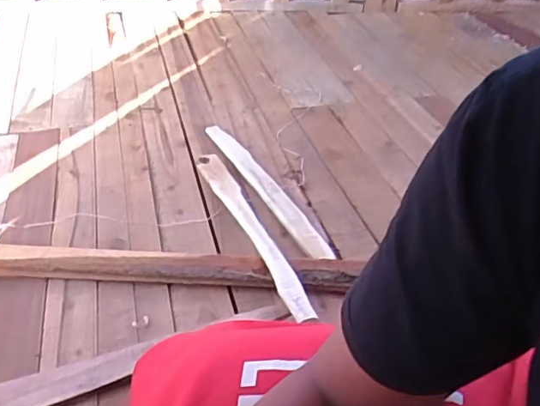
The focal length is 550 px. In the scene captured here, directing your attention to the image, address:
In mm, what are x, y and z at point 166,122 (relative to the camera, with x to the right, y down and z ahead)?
(-230, -180, 1218)

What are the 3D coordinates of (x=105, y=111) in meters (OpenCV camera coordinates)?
(-0.376, -0.210, 1.252)

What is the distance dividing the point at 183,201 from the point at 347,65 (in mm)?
722

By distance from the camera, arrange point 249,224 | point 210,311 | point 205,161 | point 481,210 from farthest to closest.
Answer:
point 205,161
point 249,224
point 210,311
point 481,210

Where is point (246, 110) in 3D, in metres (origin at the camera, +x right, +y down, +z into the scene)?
(-0.056, -0.219, 1.291)

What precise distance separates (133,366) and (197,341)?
149mm

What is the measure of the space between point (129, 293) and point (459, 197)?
0.619 metres

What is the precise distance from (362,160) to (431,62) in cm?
56.9

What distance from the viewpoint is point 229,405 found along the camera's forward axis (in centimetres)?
48.2

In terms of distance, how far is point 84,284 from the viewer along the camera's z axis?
805 millimetres

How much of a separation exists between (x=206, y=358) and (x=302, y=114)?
857 mm

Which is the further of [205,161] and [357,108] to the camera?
[357,108]

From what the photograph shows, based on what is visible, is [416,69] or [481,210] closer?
[481,210]

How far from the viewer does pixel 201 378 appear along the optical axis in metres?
0.509

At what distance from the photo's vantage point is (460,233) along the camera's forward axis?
0.276 metres

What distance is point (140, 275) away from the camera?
810 millimetres

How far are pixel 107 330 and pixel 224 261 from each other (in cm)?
19.0

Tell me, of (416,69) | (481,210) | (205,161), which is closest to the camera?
(481,210)

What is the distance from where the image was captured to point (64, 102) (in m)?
1.226

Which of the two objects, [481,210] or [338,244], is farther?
[338,244]

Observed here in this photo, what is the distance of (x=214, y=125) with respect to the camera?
1.203 metres

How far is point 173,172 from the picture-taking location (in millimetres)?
1065

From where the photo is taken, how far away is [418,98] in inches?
53.62
